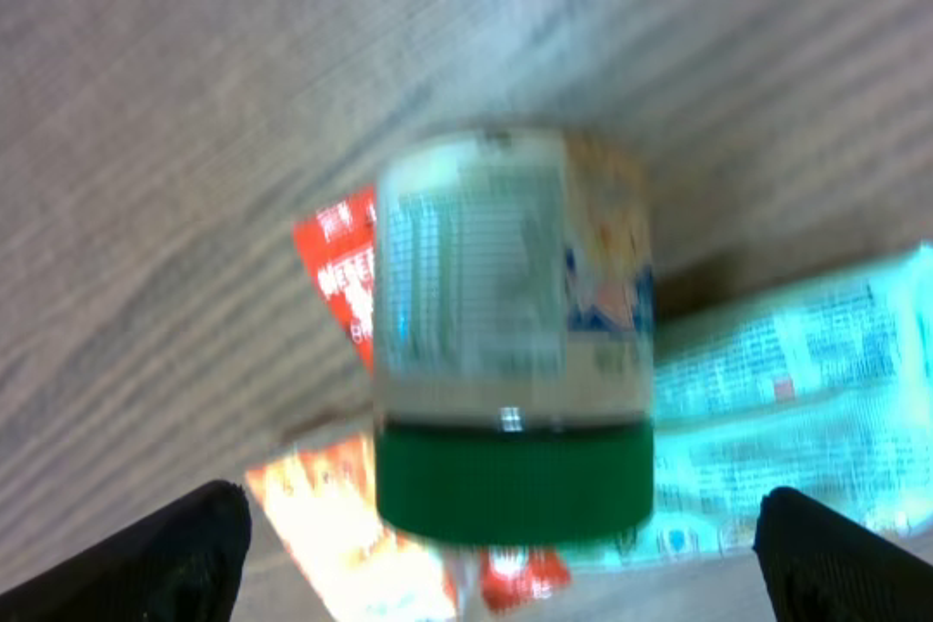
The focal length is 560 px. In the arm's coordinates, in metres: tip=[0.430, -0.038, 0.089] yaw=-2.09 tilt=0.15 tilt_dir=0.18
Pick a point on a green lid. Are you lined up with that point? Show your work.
Green lid: pixel (529, 489)
Where the gripper would land: (512, 470)
Error right in the picture: about 0.003 m
Error up in the picture: about -0.004 m
Picture right, in the arm's axes = (cos(yaw), sin(yaw)) = (cos(-2.09), sin(-2.09)) = (-0.496, -0.868)
Picture up, in the arm's axes = (-sin(yaw), cos(yaw)) = (0.868, -0.496)
Move = error right * picture right + error up * picture up = 0.003 * (-0.496, -0.868) + (-0.004) * (0.868, -0.496) = (-0.005, -0.001) m
Target = tip + move = (0.430, -0.038) + (-0.005, -0.001) = (0.425, -0.039) m
Length of the move = sqrt((-0.005)^2 + (-0.001)^2) = 0.005 m
Lined up (within 0.02 m)? 0.005 < 0.02, so yes
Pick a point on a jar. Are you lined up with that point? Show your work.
Jar: pixel (514, 301)
Where the gripper would land: (512, 470)
Error right in the picture: about 0.000 m
Error up in the picture: about 0.031 m
Picture right, in the arm's axes = (cos(yaw), sin(yaw)) = (cos(-2.09), sin(-2.09)) = (-0.496, -0.868)
Picture up, in the arm's axes = (-sin(yaw), cos(yaw)) = (0.868, -0.496)
Move = error right * picture right + error up * picture up = 0.000 * (-0.496, -0.868) + 0.031 * (0.868, -0.496) = (0.027, -0.015) m
Target = tip + move = (0.430, -0.038) + (0.027, -0.015) = (0.457, -0.053) m
Length of the move = sqrt(0.027^2 + (-0.015)^2) = 0.031 m
Lined up (within 0.02 m)? 0.031 >= 0.02, so no
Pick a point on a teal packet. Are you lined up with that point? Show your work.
Teal packet: pixel (806, 372)
Where the gripper would land: (512, 470)
Error right in the picture: about 0.077 m
Error up in the picture: about -0.001 m
Picture right, in the arm's axes = (cos(yaw), sin(yaw)) = (cos(-2.09), sin(-2.09)) = (-0.496, -0.868)
Picture up, in the arm's axes = (-sin(yaw), cos(yaw)) = (0.868, -0.496)
Move = error right * picture right + error up * picture up = 0.077 * (-0.496, -0.868) + (-0.001) * (0.868, -0.496) = (-0.039, -0.066) m
Target = tip + move = (0.430, -0.038) + (-0.039, -0.066) = (0.391, -0.104) m
Length of the move = sqrt((-0.039)^2 + (-0.066)^2) = 0.077 m
Lined up (within 0.02 m)? 0.077 >= 0.02, so no
